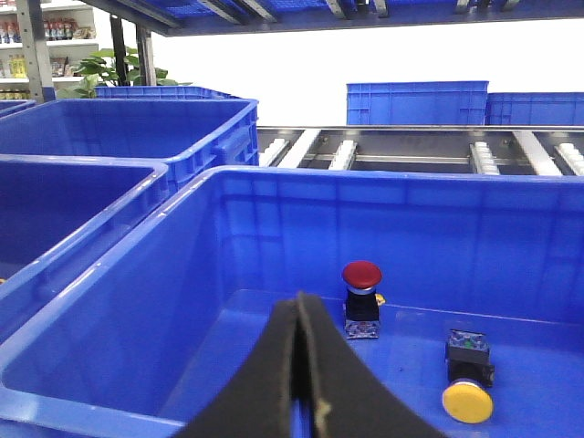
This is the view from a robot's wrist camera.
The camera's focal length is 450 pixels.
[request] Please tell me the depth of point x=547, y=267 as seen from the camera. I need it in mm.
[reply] 424 mm
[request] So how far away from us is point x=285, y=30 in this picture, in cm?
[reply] 135.4 cm
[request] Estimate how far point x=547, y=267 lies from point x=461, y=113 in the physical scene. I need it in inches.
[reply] 30.9 in
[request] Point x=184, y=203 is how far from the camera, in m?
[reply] 0.409 m
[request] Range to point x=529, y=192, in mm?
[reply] 397 mm
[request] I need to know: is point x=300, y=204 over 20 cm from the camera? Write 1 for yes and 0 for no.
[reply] 1
